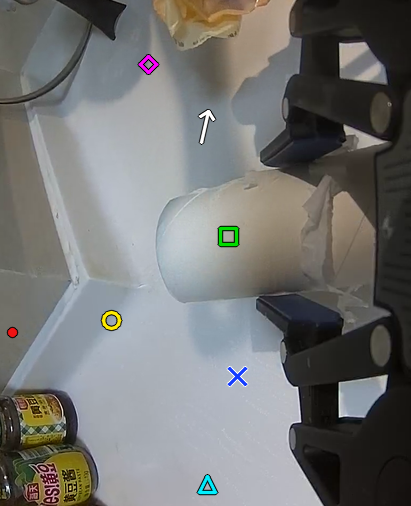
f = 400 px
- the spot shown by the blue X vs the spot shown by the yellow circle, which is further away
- the spot shown by the yellow circle
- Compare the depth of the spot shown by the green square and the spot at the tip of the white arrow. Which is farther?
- the spot at the tip of the white arrow
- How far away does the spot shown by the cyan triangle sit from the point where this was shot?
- 26.8 centimetres
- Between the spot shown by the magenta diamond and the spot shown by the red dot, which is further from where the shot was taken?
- the spot shown by the magenta diamond
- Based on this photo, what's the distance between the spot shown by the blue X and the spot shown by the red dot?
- 21.3 centimetres
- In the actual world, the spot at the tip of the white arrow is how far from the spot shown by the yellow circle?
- 21.1 centimetres
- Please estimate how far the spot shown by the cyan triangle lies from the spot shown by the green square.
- 21.7 centimetres
